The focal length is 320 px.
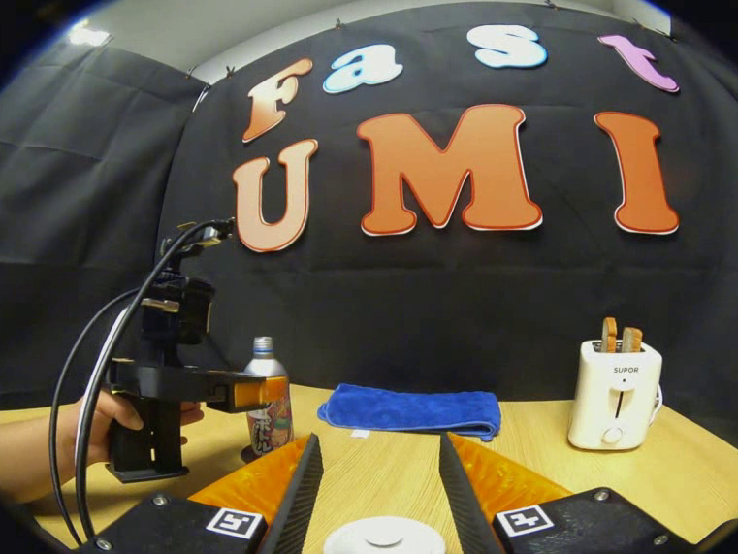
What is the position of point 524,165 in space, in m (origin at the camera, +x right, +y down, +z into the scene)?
(0.297, -0.253, 0.515)

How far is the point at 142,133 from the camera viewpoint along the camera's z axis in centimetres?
88.8

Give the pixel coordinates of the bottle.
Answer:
[268, 402]

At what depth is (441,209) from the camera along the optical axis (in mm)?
580

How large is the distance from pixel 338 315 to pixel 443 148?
463mm

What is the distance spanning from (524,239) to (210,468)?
0.67 meters

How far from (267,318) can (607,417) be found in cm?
73.7

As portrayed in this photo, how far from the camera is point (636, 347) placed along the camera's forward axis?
0.995 feet

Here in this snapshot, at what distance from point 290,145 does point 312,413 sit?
75.2 cm

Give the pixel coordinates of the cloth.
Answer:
[412,408]

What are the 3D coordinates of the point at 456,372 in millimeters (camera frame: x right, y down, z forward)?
(173, 211, 567)

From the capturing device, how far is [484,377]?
546mm

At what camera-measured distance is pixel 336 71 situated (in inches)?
29.62

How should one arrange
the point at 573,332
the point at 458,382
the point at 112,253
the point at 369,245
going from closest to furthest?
the point at 573,332 → the point at 458,382 → the point at 369,245 → the point at 112,253

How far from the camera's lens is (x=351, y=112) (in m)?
0.69

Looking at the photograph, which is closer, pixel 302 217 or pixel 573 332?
pixel 573 332

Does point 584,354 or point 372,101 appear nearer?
point 584,354

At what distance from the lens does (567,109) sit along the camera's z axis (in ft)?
1.54

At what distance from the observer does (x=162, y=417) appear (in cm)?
20.9
